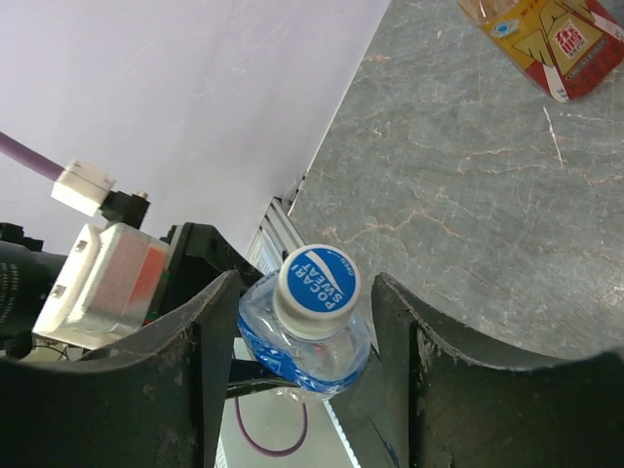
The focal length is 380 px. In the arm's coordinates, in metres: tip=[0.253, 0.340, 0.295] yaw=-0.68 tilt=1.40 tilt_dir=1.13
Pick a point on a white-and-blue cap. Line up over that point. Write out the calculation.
White-and-blue cap: at (317, 292)
Spot straight below the gripper: (597, 331)
Gap right in the picture ~ 0.014 m (measured parallel to the ground, though from here the point appears left of the landing spot)
Gap up in the picture ~ -0.008 m (measured parallel to the ground, though from here the point appears above the landing spot)
Picture right, in the arm's axes = (cos(yaw), sin(yaw)) = (cos(-0.68), sin(-0.68)) = (0.778, -0.629)
Picture up, in the arm's axes = (-sin(yaw), cos(yaw)) = (0.629, 0.778)
Move = gap right * picture right + gap up * picture up = 0.014 * (0.778, -0.629) + (-0.008) * (0.629, 0.778) = (0.006, -0.015) m
Target = tip + move = (0.253, 0.340) + (0.006, -0.015) = (0.259, 0.325) m
Distance to move = sqrt(0.006**2 + (-0.015)**2) = 0.016 m
Lined up already (within 0.02 m)? 0.016 < 0.02, so yes
